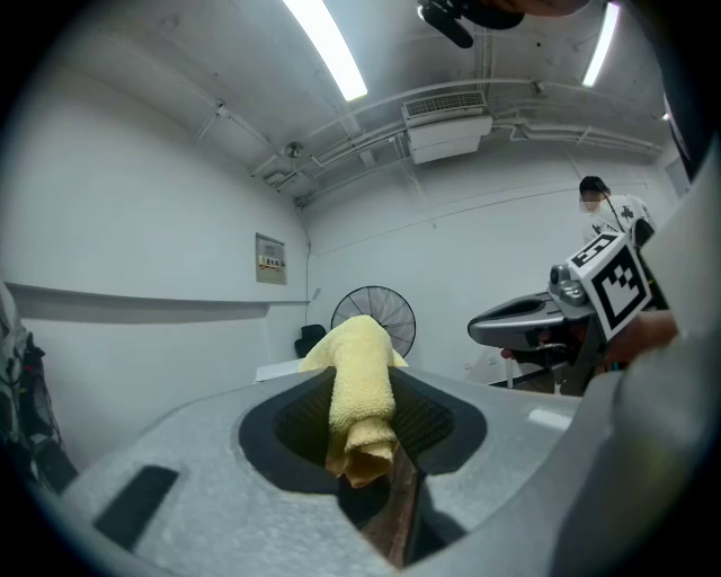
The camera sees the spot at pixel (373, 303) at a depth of 1469 mm.
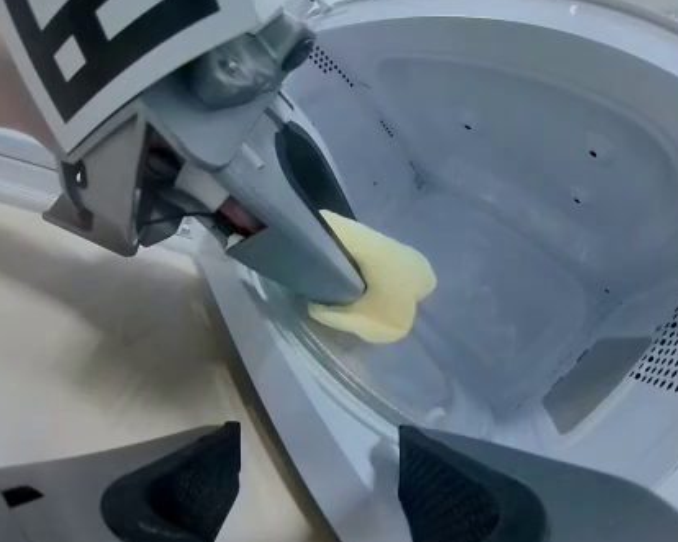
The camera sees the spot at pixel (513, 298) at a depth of 269 mm.
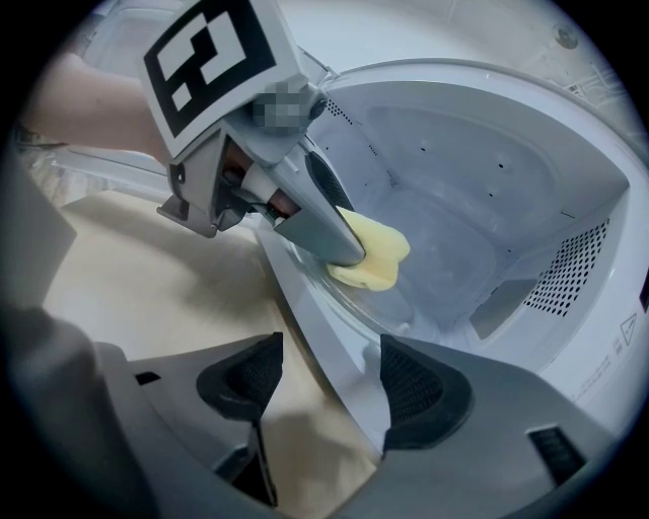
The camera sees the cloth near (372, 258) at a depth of 135 mm.
